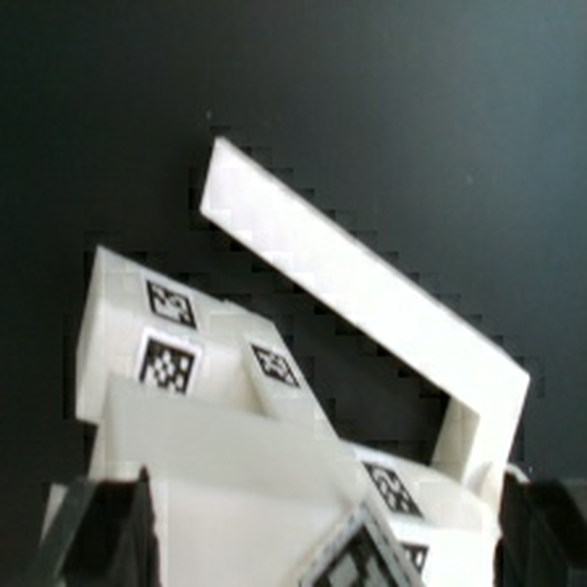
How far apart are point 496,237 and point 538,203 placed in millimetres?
25

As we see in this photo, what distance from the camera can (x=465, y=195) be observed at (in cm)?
22.5

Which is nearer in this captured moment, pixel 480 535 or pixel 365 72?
pixel 480 535

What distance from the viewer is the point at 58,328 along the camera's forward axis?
0.711ft

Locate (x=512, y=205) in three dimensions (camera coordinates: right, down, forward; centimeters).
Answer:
(11.7, -2.6, 22.8)

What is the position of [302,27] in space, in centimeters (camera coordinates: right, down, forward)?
(0.2, -7.4, 20.8)

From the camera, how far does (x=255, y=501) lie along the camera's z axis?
4.67 inches

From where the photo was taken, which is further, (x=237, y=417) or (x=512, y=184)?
(x=512, y=184)

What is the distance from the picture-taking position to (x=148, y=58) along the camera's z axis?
204 millimetres

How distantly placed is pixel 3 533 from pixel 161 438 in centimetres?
17.4

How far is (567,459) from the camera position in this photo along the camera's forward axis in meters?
0.249

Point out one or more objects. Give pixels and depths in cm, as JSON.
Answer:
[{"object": "angled white bar", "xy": [355, 276], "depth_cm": 19.5}]

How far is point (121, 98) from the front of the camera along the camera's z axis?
20.6 centimetres

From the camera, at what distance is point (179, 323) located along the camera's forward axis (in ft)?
0.575

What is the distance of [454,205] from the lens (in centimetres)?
22.5

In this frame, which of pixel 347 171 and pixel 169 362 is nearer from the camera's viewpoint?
pixel 169 362

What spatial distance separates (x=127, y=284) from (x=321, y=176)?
10.0 cm

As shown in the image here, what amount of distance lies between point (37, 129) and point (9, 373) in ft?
0.244
